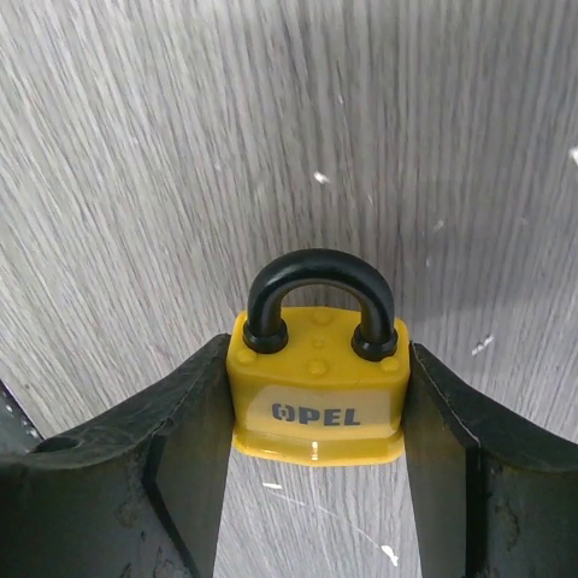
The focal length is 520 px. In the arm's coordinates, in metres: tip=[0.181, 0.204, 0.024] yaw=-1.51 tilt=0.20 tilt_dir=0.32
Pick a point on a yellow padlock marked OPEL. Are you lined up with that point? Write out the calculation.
Yellow padlock marked OPEL: at (318, 358)
Spot straight below the gripper: (319, 349)
Error right in the image ≈ 0.002 m
Error up in the image ≈ 0.017 m
Image right, in the arm's axes = (cos(yaw), sin(yaw)) = (cos(-1.51), sin(-1.51)) = (0.061, -0.998)
Image up, in the arm's axes = (-sin(yaw), cos(yaw)) = (0.998, 0.061)
Move = error right × image right + error up × image up = 0.002 × (0.061, -0.998) + 0.017 × (0.998, 0.061) = (0.017, -0.001) m
Target = tip + move = (0.181, 0.204) + (0.017, -0.001) = (0.198, 0.203) m
Length of the move = √(0.017² + (-0.001)²) = 0.017 m
Lined up (within 0.02 m)? 0.017 < 0.02, so yes
